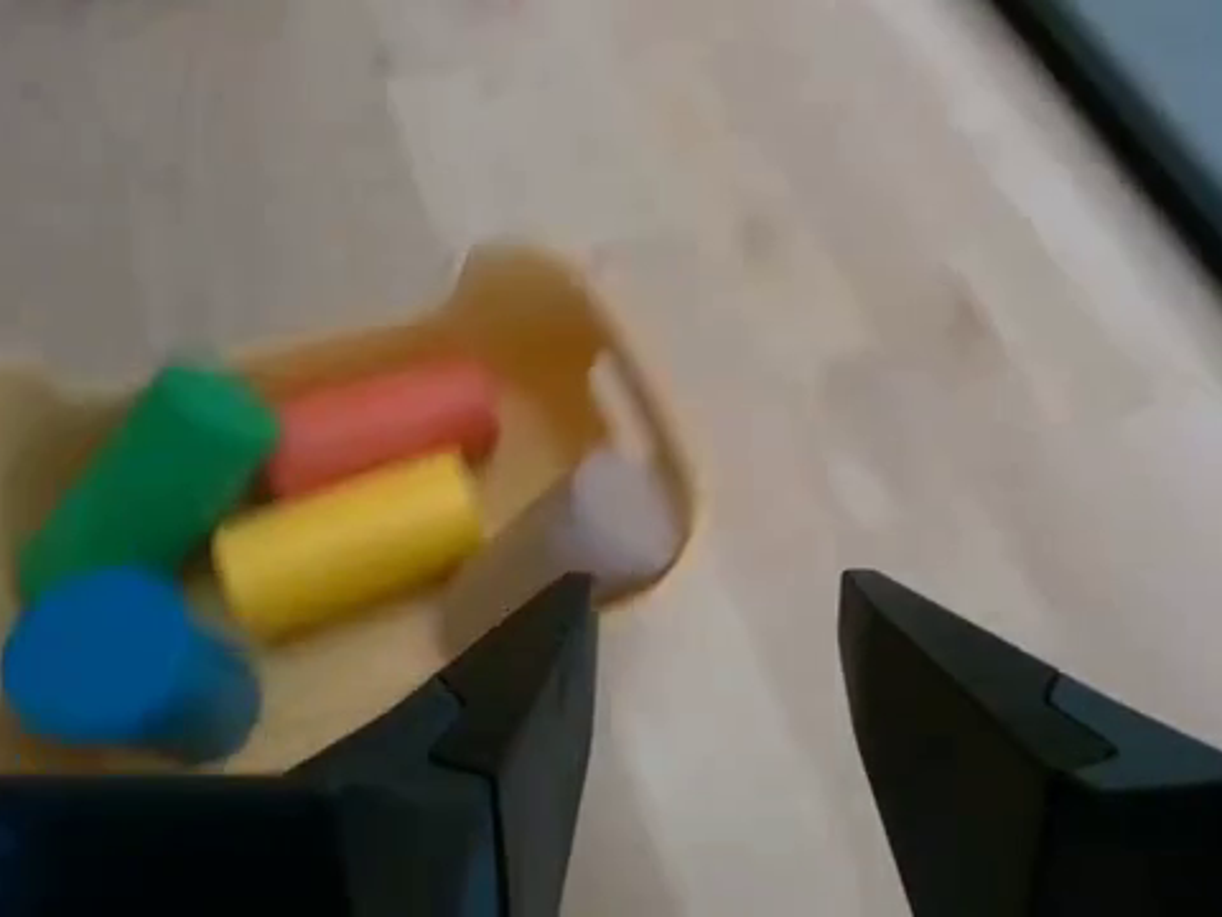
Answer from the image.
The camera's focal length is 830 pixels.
> What would a ruler say the yellow cylinder is, lengthwise, in inches?
2.4in.
> Exceeds 0.7in in width: the yellow cylinder?
Yes.
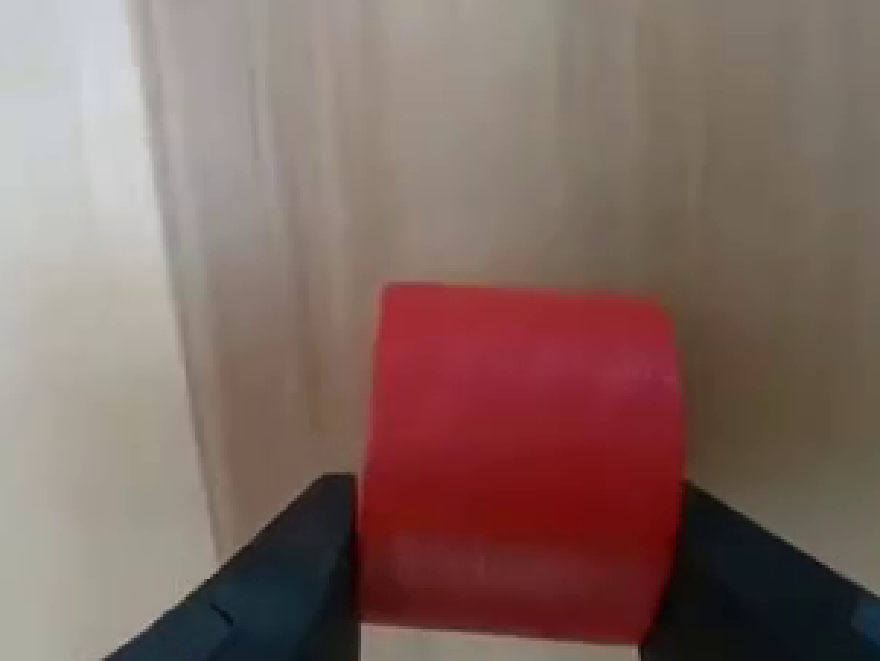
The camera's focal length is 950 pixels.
> Exceeds 1.8in in width: the red cylinder?
No.
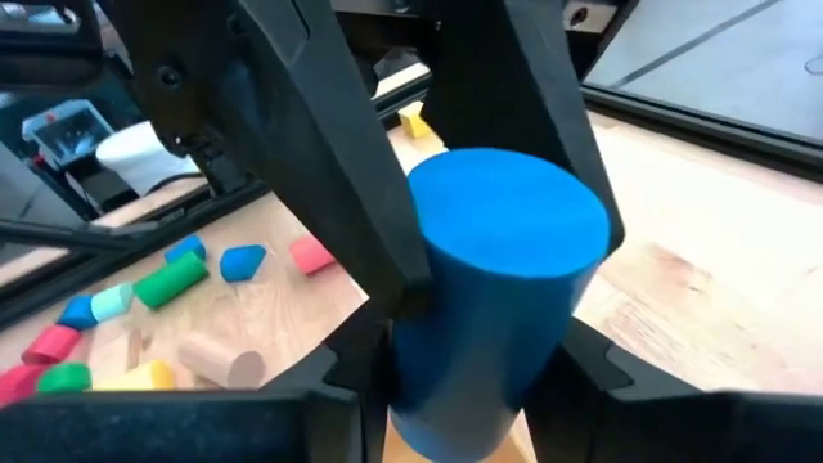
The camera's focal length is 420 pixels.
> Exceeds 1in in width: the blue block at (241,259)?
Yes.
